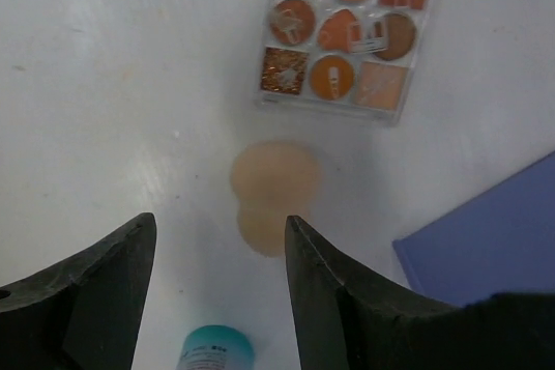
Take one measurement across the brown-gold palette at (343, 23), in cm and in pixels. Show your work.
Actual size ~ 6.6 cm
Edge pixels: (268, 11), (422, 37)
Apparent size = sqrt((422 - 268)**2 + (37 - 11)**2) = 156 px
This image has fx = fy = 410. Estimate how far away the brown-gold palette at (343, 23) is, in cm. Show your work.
Depth = focal length * actual size / apparent size = 410 * 6.6 / 156 = 17.3 cm
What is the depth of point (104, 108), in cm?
20.0
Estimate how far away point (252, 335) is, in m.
0.242
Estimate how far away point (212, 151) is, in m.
0.202
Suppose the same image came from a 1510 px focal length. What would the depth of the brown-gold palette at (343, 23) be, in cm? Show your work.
Depth = focal length * actual size / apparent size = 1510 * 6.6 / 156 = 63.9 cm
